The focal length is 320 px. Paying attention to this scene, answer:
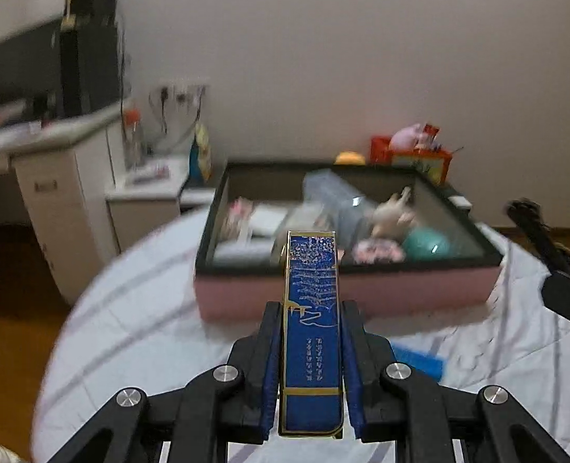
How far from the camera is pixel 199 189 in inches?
47.52

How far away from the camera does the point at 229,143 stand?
4.596ft

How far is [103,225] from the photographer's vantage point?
42.49 inches

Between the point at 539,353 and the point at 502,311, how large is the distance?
6.4 centimetres

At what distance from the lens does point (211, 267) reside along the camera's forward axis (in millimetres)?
242

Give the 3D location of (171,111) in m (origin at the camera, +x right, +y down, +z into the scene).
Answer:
(-0.502, -0.523, 1.288)

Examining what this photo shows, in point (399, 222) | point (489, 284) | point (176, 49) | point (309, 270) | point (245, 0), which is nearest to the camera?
point (309, 270)

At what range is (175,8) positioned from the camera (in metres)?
1.06

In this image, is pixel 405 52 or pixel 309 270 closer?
pixel 309 270

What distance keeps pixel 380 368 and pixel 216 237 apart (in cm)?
24.3

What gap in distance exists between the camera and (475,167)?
4.925 feet

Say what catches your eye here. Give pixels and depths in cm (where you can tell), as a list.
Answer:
- pink storage box (420, 292): 26.4 cm
- striped white quilt (148, 344): 23.0 cm
- blue highlighter (420, 360)

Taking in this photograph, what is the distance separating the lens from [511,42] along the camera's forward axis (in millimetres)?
1137

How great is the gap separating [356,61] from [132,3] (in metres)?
1.03

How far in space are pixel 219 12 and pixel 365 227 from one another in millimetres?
1230

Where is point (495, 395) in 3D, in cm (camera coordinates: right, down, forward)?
(5.1, 4.1, 5.9)

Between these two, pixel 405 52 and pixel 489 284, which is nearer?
pixel 489 284

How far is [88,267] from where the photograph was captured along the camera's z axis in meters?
1.07
